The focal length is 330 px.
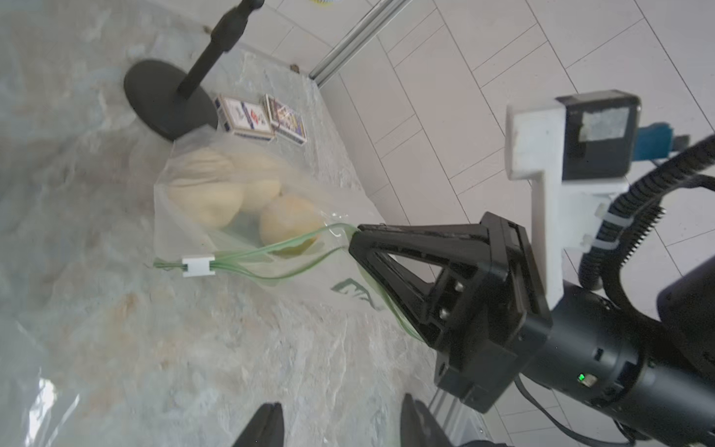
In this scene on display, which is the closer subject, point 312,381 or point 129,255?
point 129,255

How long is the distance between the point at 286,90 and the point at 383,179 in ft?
0.930

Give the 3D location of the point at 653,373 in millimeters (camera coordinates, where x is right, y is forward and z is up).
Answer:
(152, 176, -72)

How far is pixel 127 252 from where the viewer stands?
0.987 ft

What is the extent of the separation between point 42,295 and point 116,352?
6.7 centimetres

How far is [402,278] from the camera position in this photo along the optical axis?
21.1 centimetres

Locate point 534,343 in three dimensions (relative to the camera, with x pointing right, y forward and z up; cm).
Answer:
(8.2, 15.7, -5.2)

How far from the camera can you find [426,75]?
0.711 meters

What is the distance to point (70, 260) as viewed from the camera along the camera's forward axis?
26.4 cm

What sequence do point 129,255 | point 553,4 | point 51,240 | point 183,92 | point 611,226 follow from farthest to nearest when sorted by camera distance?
point 553,4 → point 183,92 → point 129,255 → point 51,240 → point 611,226

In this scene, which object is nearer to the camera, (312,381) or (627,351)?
(627,351)

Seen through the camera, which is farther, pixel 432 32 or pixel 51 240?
pixel 432 32

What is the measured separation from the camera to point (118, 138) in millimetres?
339

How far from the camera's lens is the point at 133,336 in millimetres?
277

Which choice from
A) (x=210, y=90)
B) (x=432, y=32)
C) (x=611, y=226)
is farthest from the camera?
(x=432, y=32)

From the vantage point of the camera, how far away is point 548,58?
2.005ft

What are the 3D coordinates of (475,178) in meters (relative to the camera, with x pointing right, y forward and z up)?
(0.240, 0.689, 0.086)

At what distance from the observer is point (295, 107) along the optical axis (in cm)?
66.2

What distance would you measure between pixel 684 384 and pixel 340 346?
364mm

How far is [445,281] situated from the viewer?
0.651 ft

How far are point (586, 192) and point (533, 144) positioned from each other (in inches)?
1.37

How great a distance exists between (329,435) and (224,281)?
213mm

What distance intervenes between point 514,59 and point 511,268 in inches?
23.34
